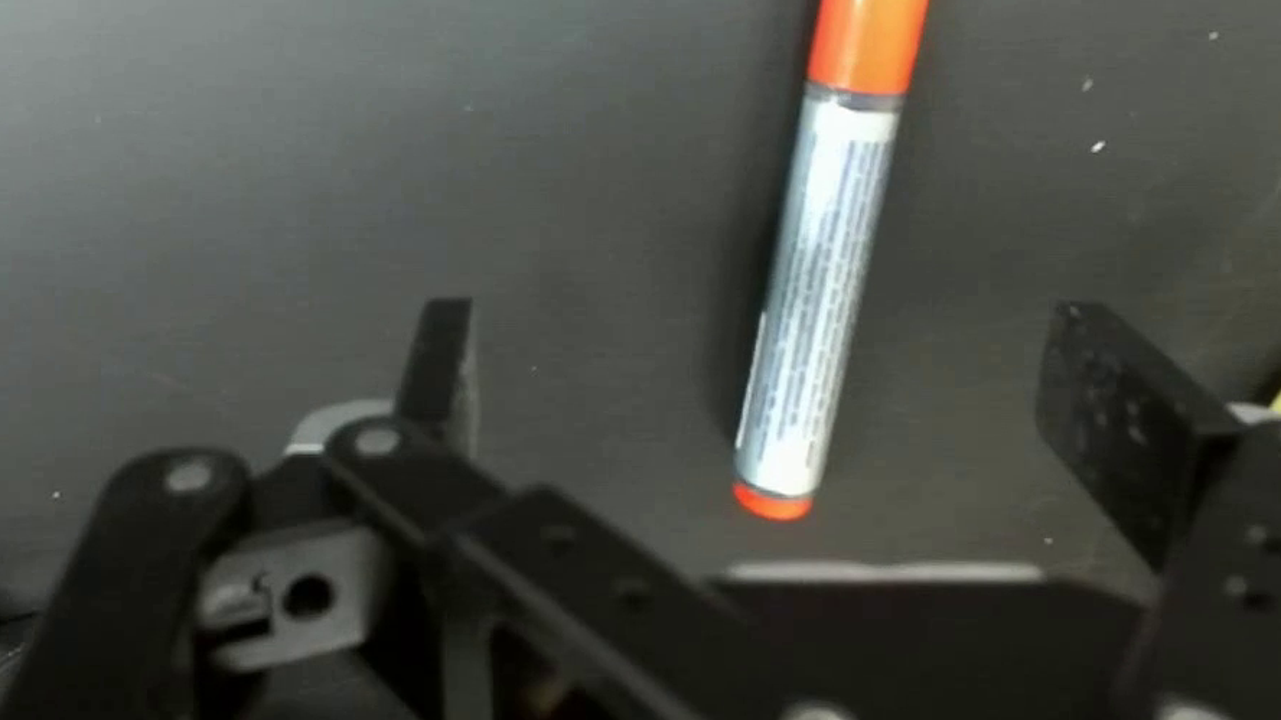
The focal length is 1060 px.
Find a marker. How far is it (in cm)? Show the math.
Pixel: (834, 199)
Opposite edges: (786, 188), (882, 207)
Apparent span = sqrt((882 - 786)^2 + (207 - 188)^2) = 98 px
True span ≈ 1.8 cm
Distance = focal length * true span / apparent span = 1060 * 1.8 / 98 = 19.5 cm
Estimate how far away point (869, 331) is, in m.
0.226
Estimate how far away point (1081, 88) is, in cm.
20.6
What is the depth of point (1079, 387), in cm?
15.0
